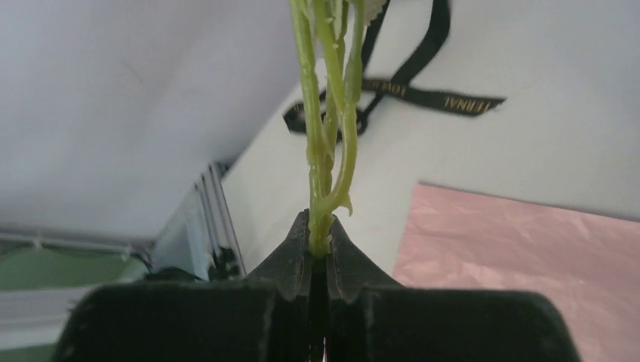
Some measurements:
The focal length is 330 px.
What is the distance between the camera and the point at (478, 41)? (Unit: centimetres) Digits only.
=> 35.6
What is the distance between the camera and the point at (101, 40)? (Unit: centimetres) Digits only.
=> 45.8
What is the distance between the camera and the point at (32, 298)? (Unit: centimetres) Digits only.
=> 34.4
What is the distance between the camera and the point at (140, 71)? (Unit: centimetres) Digits only.
=> 50.7
What is the distance between the camera and the point at (552, 32)? (Unit: centimetres) Digits only.
=> 30.8
